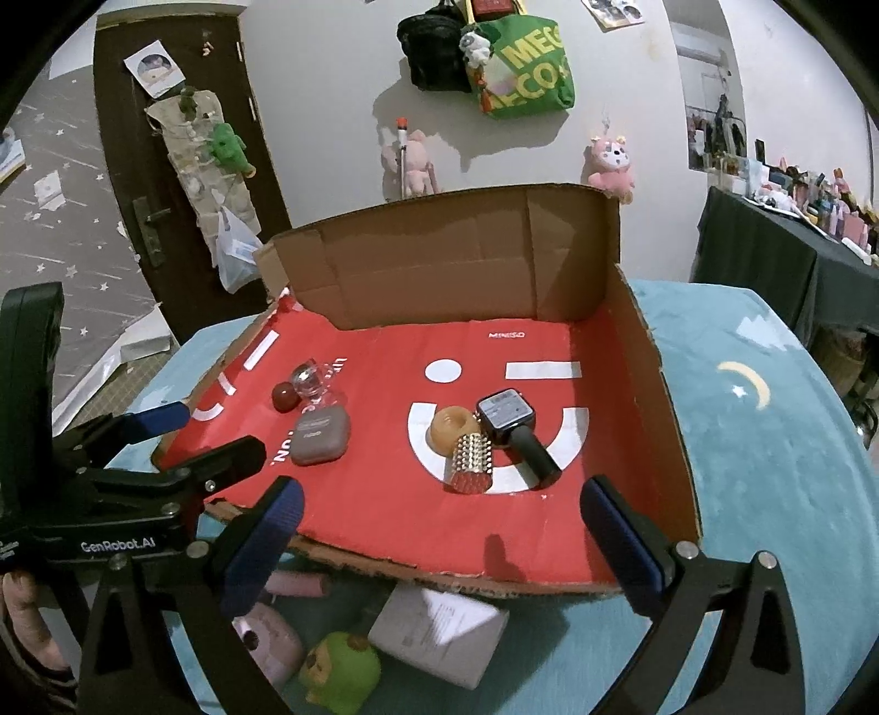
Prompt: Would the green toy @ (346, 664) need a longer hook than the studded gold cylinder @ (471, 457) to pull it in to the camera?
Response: no

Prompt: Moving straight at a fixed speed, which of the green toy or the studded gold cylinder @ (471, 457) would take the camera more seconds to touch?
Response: the studded gold cylinder

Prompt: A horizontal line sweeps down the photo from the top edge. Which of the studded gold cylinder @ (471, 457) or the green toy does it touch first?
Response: the studded gold cylinder

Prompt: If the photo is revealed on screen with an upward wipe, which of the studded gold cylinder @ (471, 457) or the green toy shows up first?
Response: the green toy

